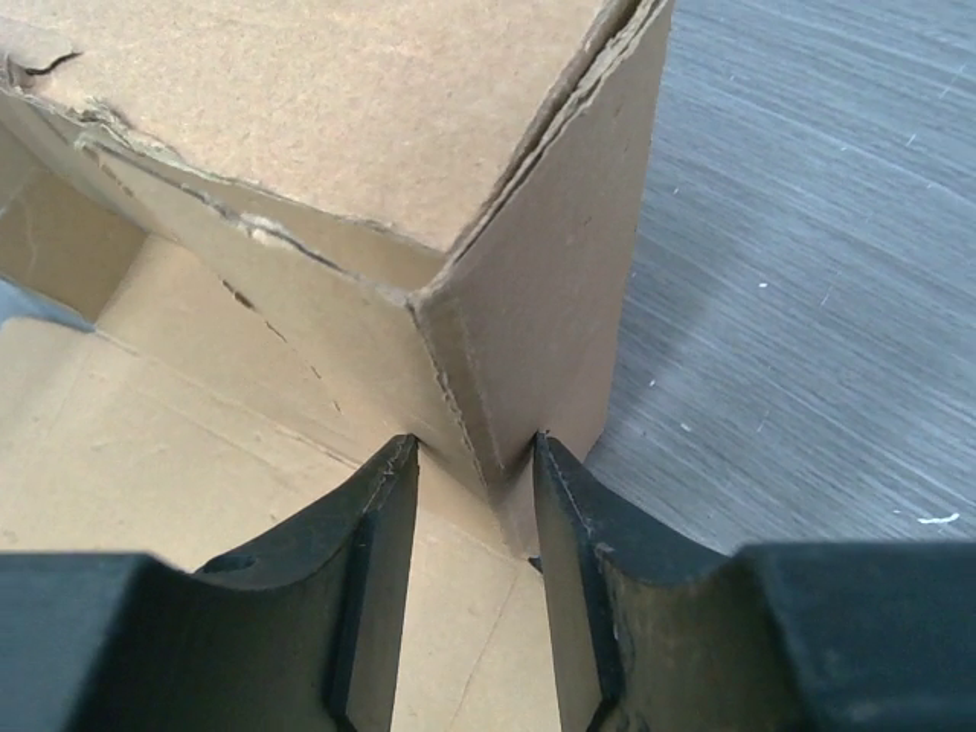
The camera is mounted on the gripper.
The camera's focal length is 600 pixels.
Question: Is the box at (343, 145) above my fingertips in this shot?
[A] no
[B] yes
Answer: [B] yes

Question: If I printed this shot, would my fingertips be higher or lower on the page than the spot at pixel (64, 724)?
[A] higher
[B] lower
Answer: [A] higher

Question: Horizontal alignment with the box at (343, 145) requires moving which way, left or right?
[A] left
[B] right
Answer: [A] left

